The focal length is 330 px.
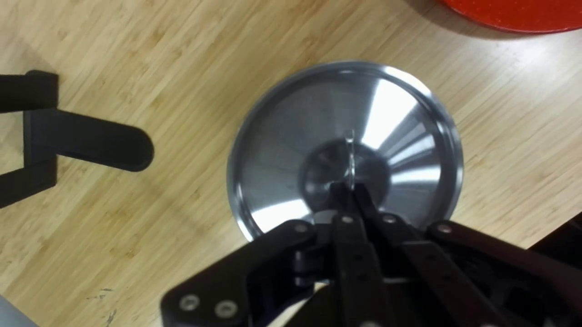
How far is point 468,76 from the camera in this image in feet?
0.972

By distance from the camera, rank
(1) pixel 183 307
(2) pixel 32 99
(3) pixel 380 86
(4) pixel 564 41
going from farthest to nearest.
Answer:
1. (2) pixel 32 99
2. (4) pixel 564 41
3. (3) pixel 380 86
4. (1) pixel 183 307

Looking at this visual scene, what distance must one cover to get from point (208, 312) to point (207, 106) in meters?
0.269

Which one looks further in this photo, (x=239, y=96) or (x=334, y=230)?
(x=239, y=96)

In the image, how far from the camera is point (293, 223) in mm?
121

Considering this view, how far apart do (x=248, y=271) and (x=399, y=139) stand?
110 mm

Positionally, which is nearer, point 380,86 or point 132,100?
point 380,86

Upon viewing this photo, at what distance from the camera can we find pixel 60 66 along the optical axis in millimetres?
333

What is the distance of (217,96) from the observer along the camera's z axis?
324 millimetres

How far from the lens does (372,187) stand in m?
0.175

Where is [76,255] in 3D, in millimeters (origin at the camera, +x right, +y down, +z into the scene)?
(-249, 105, 388)

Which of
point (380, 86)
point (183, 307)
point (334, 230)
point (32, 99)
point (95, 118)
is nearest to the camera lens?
point (183, 307)

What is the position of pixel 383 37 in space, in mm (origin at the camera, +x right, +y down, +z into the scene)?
(82, -113, 296)

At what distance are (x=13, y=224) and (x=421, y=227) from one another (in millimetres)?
444

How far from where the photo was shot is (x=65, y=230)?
381 millimetres

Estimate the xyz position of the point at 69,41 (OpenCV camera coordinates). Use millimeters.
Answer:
(-216, -121, 326)

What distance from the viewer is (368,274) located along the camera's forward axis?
0.293ft

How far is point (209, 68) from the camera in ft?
1.045

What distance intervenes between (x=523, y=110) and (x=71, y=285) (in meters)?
0.518

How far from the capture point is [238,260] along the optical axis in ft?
0.334

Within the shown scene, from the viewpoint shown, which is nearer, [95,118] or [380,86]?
[380,86]

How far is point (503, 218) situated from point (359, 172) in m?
0.232

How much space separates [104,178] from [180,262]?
0.123 m
